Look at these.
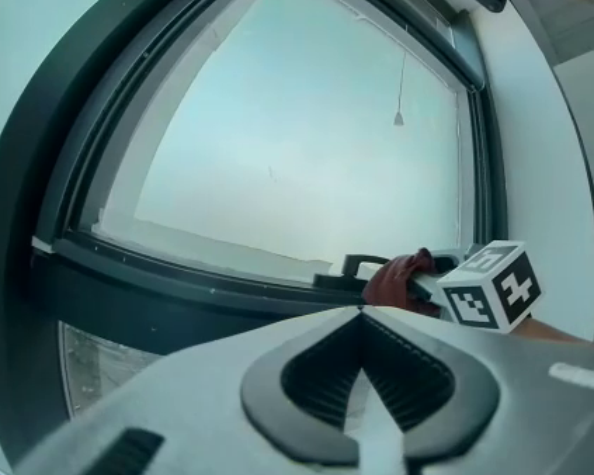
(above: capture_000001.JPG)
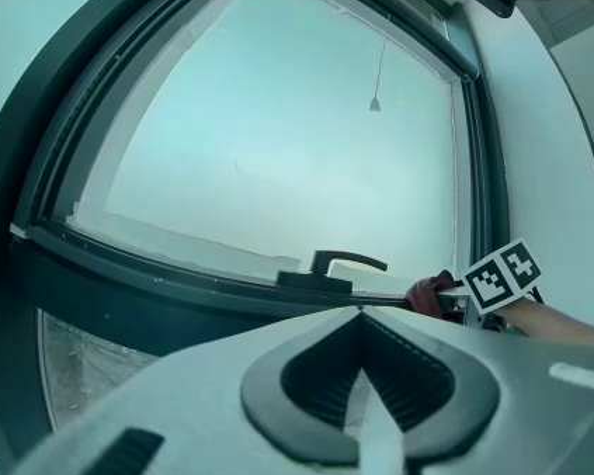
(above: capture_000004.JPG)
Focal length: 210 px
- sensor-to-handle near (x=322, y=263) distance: 32.3 cm
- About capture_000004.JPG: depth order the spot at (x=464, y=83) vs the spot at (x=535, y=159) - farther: The spot at (x=464, y=83)
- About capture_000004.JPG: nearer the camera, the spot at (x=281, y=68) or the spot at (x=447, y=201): The spot at (x=281, y=68)
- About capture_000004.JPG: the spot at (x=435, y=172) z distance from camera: 45.2 cm
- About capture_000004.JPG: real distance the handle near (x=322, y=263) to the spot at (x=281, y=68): 38.1 cm
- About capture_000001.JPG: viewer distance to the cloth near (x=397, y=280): 27.2 cm
